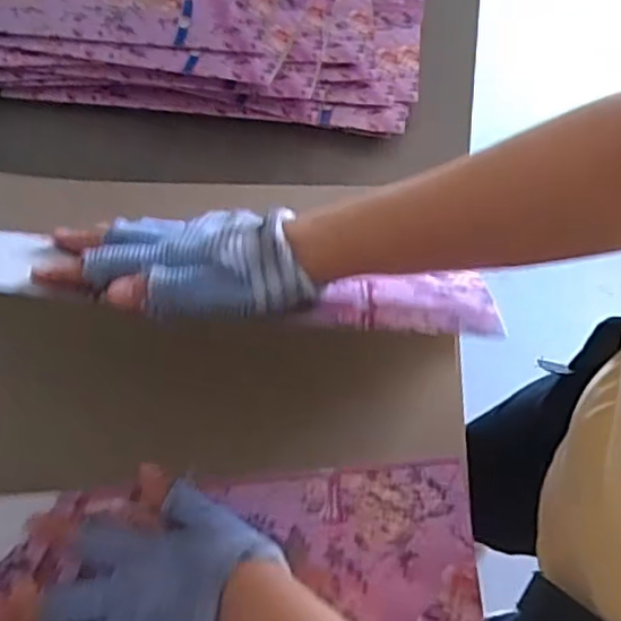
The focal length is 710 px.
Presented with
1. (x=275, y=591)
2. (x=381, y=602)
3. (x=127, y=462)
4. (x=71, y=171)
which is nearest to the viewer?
(x=275, y=591)

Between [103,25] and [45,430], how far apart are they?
388 millimetres

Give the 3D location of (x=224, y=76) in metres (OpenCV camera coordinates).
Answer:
(-0.076, -0.207, 0.614)

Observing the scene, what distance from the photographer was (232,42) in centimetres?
62.4

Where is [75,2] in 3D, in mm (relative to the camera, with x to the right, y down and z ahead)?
(-221, -289, 655)

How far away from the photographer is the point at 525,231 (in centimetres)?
40.1

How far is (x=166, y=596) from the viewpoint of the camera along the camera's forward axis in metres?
0.390

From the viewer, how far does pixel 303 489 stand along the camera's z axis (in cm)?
43.8

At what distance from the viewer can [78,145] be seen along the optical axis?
635mm

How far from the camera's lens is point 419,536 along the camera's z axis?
16.61 inches

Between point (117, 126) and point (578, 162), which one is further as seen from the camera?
point (117, 126)

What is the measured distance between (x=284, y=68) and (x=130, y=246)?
11.94 inches

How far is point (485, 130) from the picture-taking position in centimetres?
208.1

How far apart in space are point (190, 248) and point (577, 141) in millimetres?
222

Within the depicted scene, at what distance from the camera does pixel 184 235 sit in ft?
1.336

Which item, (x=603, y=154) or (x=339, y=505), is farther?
(x=339, y=505)

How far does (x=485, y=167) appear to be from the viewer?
392 mm

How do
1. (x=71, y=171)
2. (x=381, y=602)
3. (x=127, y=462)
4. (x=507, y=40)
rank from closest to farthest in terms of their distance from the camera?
(x=381, y=602), (x=71, y=171), (x=127, y=462), (x=507, y=40)

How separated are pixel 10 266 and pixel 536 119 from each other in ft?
6.612

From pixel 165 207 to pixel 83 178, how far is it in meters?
0.074

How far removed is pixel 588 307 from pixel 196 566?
356 millimetres

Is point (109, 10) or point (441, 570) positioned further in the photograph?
point (109, 10)

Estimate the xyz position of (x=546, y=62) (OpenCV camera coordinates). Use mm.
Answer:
(698, -731, 2033)
